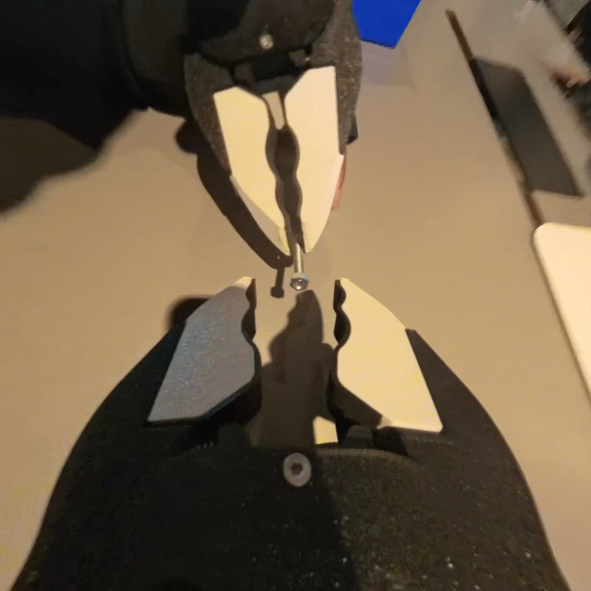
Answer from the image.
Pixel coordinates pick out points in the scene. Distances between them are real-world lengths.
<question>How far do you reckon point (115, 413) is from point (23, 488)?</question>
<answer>12.7 cm.</answer>
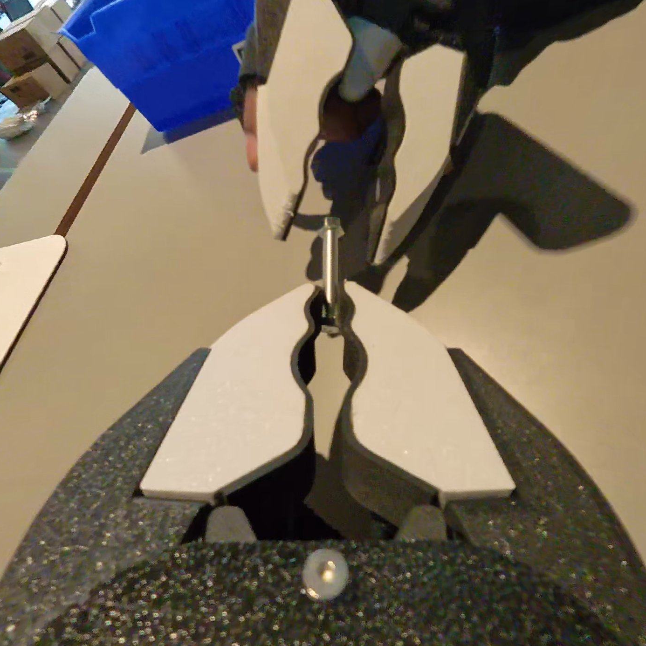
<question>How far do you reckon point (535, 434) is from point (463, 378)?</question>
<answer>1.9 cm.</answer>
